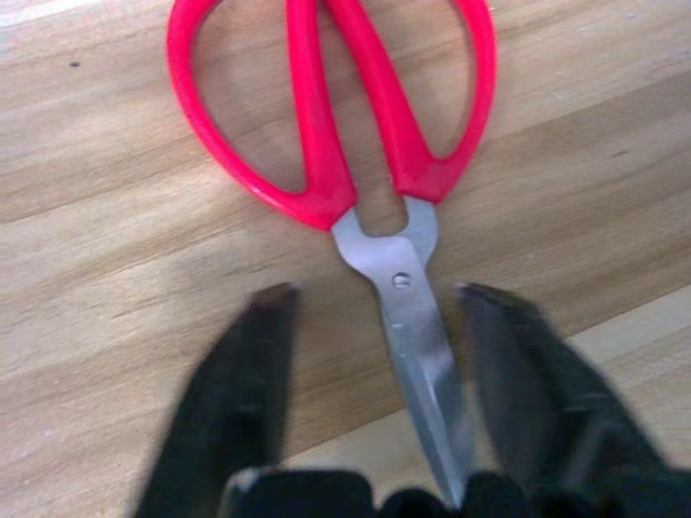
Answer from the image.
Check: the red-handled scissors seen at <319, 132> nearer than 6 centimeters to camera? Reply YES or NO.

NO

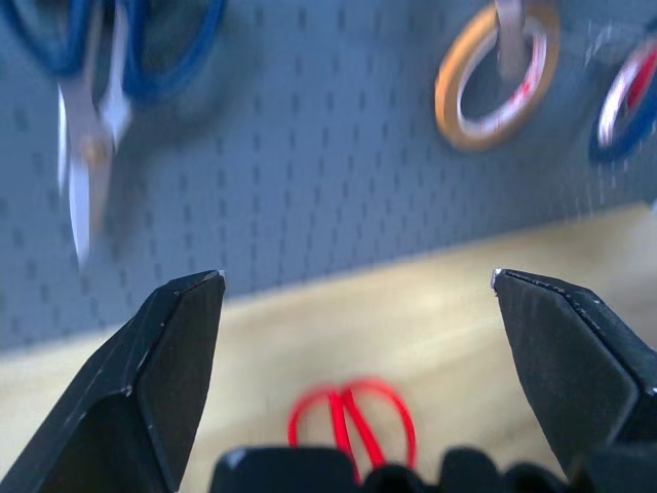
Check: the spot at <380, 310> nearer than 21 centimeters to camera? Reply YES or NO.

NO

